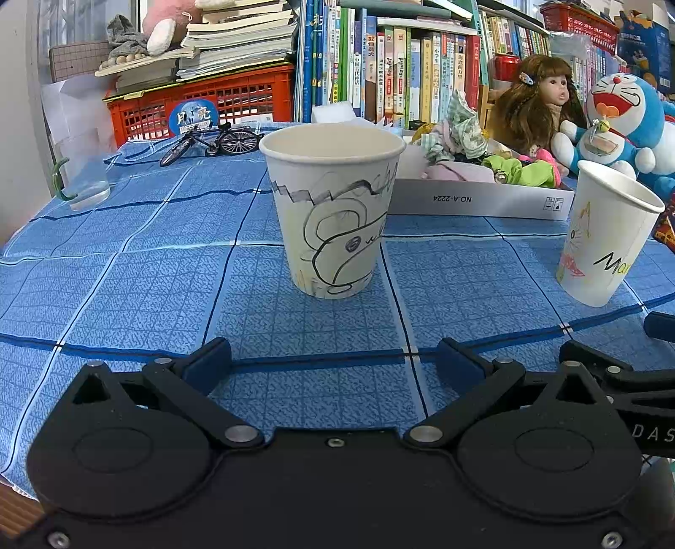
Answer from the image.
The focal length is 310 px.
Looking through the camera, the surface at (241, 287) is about 7.5 inches away.
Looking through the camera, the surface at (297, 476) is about 1.9 inches away.
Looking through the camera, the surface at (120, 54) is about 15.4 inches away.
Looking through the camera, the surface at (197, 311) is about 6.7 inches away.
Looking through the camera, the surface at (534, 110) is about 16.9 inches away.
